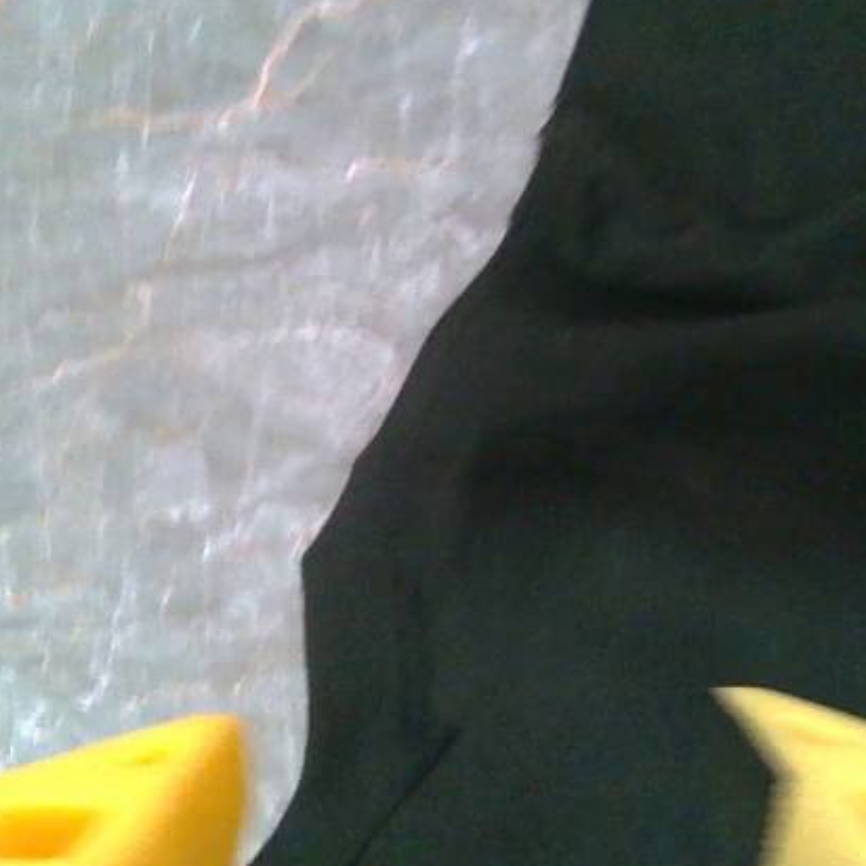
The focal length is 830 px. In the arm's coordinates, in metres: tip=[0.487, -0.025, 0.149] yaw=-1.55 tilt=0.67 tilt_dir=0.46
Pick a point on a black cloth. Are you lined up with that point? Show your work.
Black cloth: at (774, 410)
Where the gripper would land, going straight down: (641, 630)
Offset right in the picture ~ 0.035 m
Offset up in the picture ~ 0.055 m
Picture right, in the arm's axes = (cos(yaw), sin(yaw)) = (cos(-1.55), sin(-1.55)) = (0.021, -1.000)
Picture up, in the arm's axes = (-sin(yaw), cos(yaw)) = (1.000, 0.021)
Move = offset right * picture right + offset up * picture up = 0.035 * (0.021, -1.000) + 0.055 * (1.000, 0.021) = (0.056, -0.034) m
Target = tip + move = (0.487, -0.025) + (0.056, -0.034) = (0.543, -0.059) m
Length of the move = sqrt(0.056**2 + (-0.034)**2) = 0.066 m
Lined up (within 0.02 m)? 0.066 >= 0.02, so no
